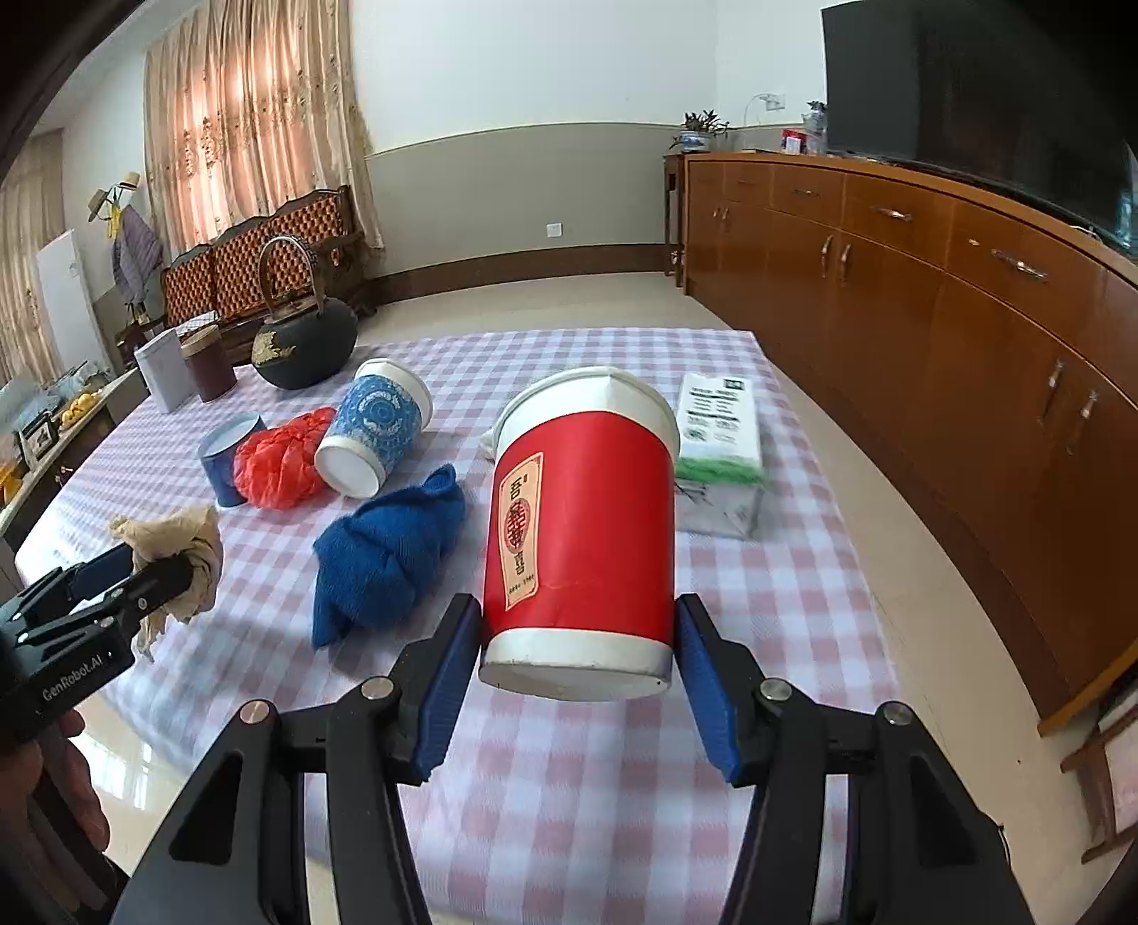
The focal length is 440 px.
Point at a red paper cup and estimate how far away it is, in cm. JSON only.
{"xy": [578, 595], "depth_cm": 9.0}
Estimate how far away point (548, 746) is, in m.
0.153
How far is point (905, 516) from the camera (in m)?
0.809
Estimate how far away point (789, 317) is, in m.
1.214
